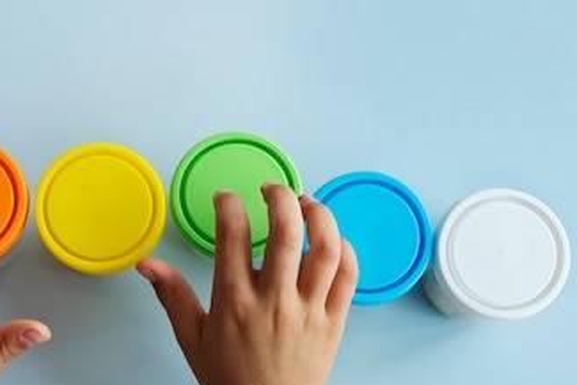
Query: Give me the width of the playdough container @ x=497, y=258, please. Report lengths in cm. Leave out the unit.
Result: 6.4
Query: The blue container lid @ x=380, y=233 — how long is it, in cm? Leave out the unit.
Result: 6.2
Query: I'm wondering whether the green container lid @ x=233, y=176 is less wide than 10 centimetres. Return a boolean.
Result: True
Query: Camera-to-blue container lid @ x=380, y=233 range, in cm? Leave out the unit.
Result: 58.2
